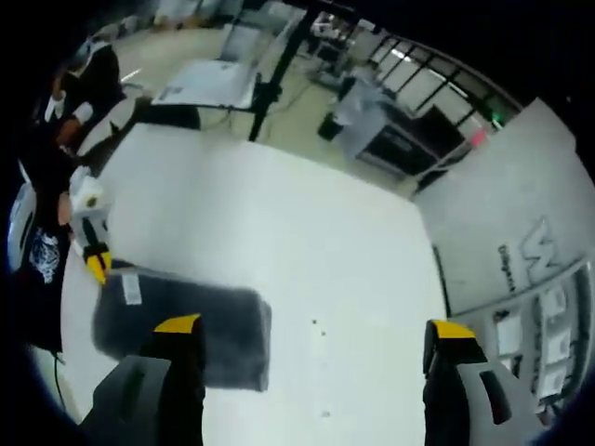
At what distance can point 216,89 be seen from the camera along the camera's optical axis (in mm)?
375

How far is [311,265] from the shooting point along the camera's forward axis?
44.0cm

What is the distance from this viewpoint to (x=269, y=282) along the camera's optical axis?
37.7cm

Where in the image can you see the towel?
(231, 333)

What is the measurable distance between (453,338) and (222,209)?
0.432 metres

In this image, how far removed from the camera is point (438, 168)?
6.592ft

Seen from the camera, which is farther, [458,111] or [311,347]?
[458,111]

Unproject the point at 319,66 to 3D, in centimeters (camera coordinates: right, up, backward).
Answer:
(17.6, 338.9, -297.8)

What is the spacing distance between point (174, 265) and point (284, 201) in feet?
0.982

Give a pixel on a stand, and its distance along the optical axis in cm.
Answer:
[265,88], 47.9 cm

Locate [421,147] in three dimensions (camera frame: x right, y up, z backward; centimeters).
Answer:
(126.4, 96.3, -184.2)

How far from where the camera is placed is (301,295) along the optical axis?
1.298ft

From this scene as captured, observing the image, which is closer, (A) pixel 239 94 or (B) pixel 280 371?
(B) pixel 280 371

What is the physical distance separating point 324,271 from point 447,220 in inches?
91.49

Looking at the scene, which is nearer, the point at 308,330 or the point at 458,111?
the point at 308,330

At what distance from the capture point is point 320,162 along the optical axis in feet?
6.214

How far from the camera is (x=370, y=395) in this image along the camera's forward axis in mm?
343

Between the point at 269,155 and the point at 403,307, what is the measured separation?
603 mm

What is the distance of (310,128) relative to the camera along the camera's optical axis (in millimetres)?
2122
